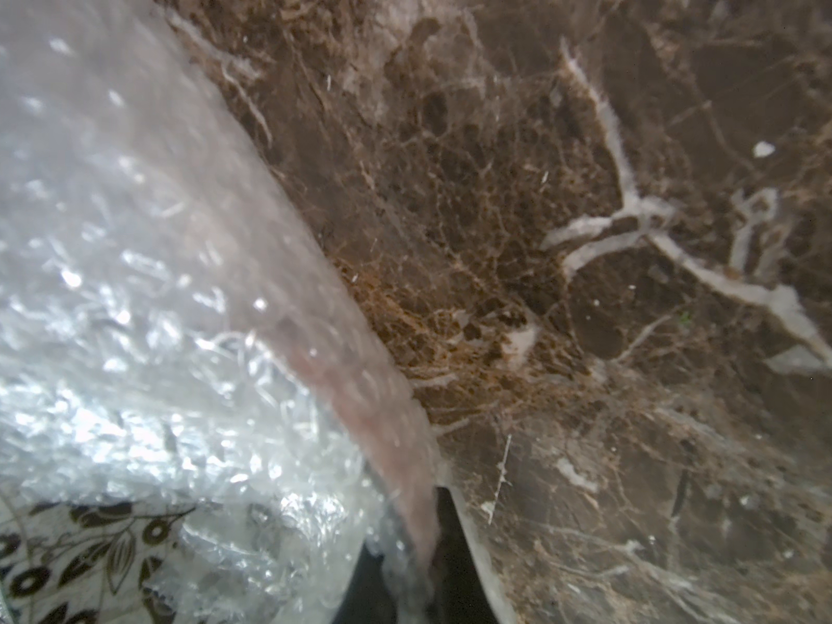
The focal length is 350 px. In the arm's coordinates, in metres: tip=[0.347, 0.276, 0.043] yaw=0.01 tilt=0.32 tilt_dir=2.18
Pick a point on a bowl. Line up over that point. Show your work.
Bowl: pixel (79, 556)
Going straight down, the gripper lands at: (432, 445)
Error right in the picture: about -0.108 m
Error up in the picture: about -0.026 m
Picture right, in the arm's axes = (cos(yaw), sin(yaw)) = (cos(0.01), sin(0.01)) = (1.000, 0.010)
Picture up, in the arm's axes = (-sin(yaw), cos(yaw)) = (-0.010, 1.000)
Move = error right * picture right + error up * picture up = -0.108 * (1.000, 0.010) + (-0.026) * (-0.010, 1.000) = (-0.108, -0.027) m
Target = tip + move = (0.347, 0.276) + (-0.108, -0.027) = (0.239, 0.249) m
Distance to move = sqrt((-0.108)^2 + (-0.027)^2) = 0.111 m
Lined up to begin with (within 0.02 m)? 0.111 >= 0.02, so no
